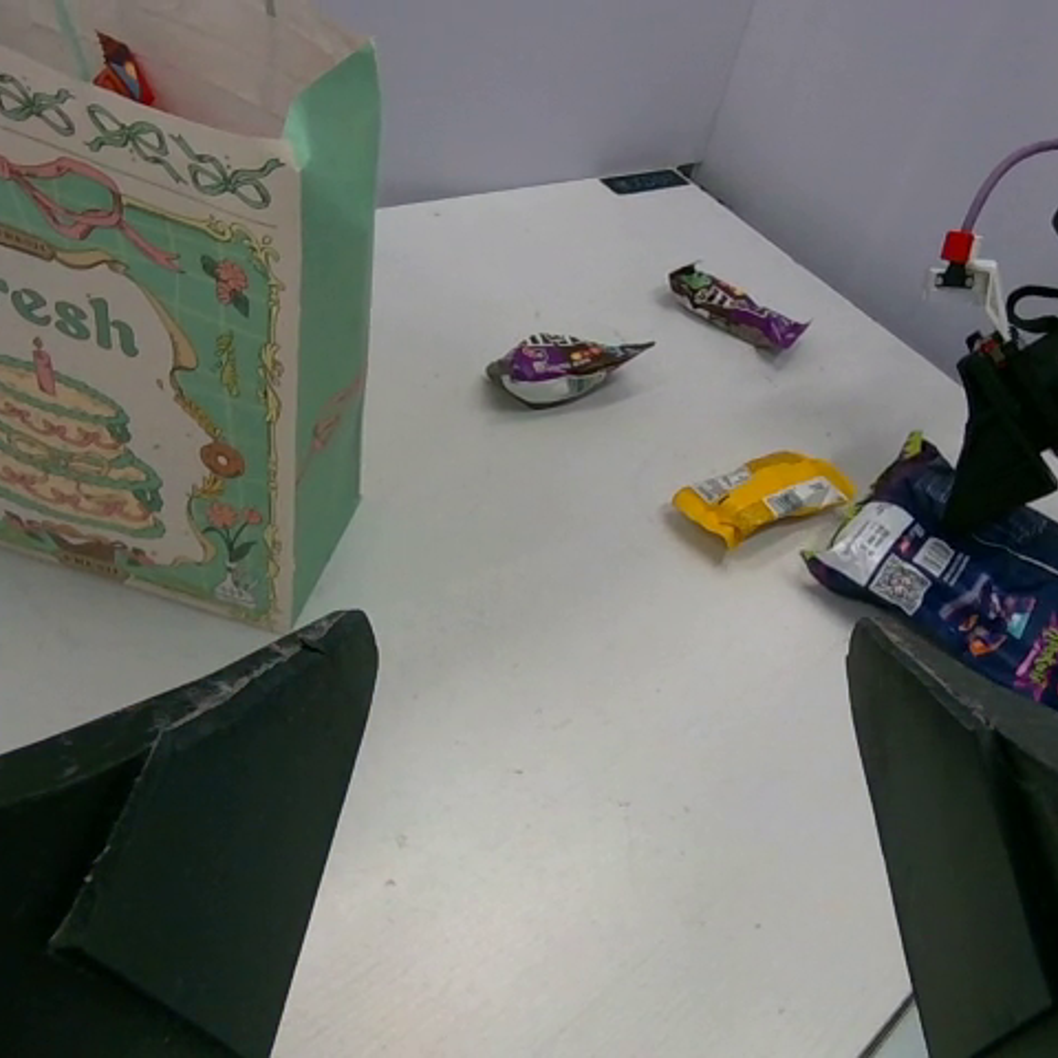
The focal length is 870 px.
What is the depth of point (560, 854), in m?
0.42
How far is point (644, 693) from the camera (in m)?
0.49
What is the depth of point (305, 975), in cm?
35.4
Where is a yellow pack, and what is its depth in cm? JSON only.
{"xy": [779, 486], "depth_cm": 59.6}
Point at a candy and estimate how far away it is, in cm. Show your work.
Location: (706, 296)
Endpoints: (671, 277), (794, 342)
Apparent size = sqrt((794 - 671)^2 + (342 - 277)^2) = 139 px
Physical size ≈ 12.3 cm
Depth = focal length * physical size / apparent size = 870 * 12.3 / 139 = 77.0 cm
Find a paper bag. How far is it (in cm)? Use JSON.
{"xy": [162, 270], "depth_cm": 31.3}
